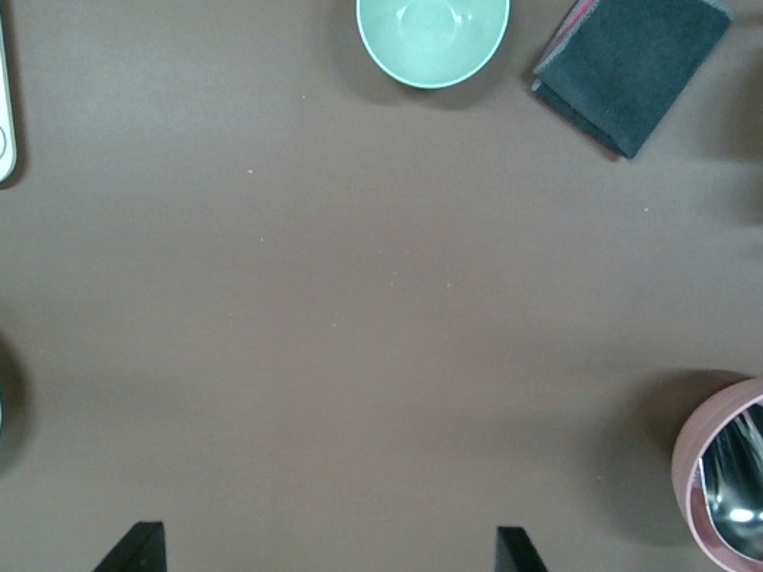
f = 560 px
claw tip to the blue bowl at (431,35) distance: 445 millimetres
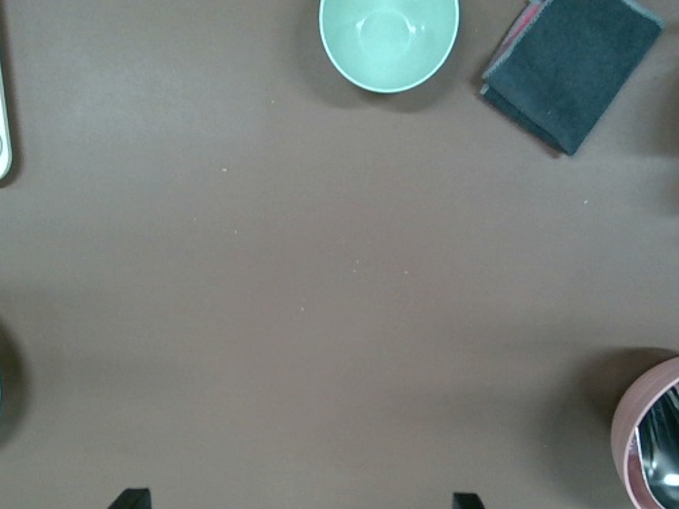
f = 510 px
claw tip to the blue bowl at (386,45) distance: 444 millimetres
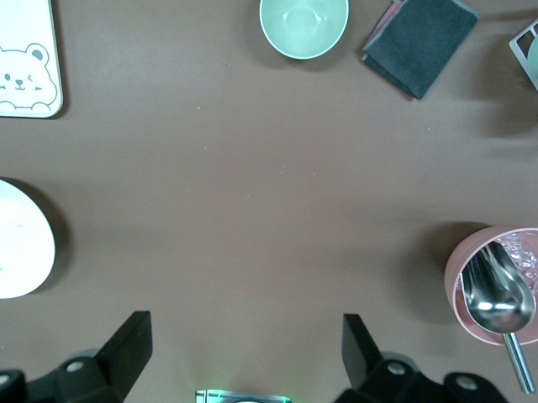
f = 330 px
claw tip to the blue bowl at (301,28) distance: 444 millimetres
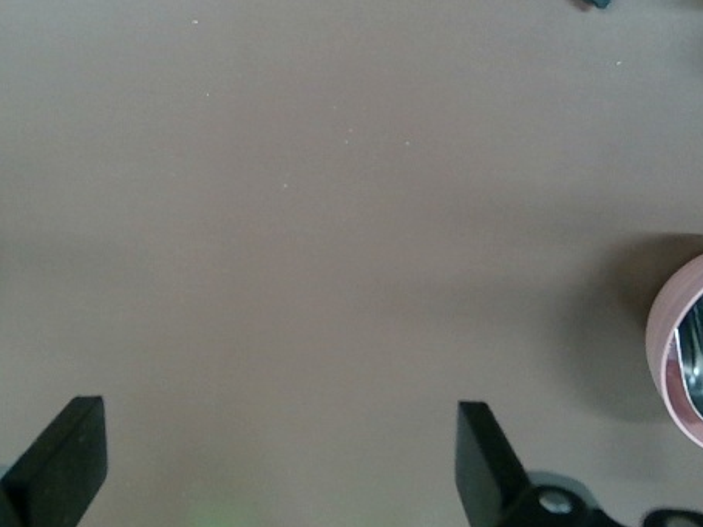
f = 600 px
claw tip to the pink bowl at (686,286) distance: 450 millimetres
